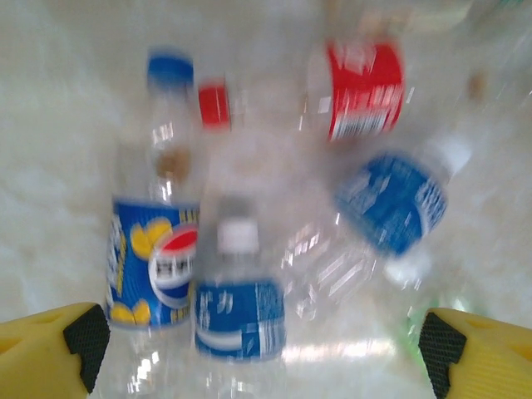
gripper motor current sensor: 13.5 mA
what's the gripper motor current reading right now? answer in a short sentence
the gripper motor current is reading 13.5 mA.

How far does the arm still need to advance before the fingertips are even with the bottles near 155,266? [inches]
4 inches

In 3D, how far are the fingertips from the blue-label bottle near 239,319? [inches]
4 inches

Are the gripper and the bottles near 155,266 aligned to within 1 inch? Answer yes or no.
no

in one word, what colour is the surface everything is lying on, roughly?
beige

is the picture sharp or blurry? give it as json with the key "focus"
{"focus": "blurry"}

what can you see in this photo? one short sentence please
several clear plastic bottles with blue or red labels, plus two yellow and black gripper fingers at the bottom corners.

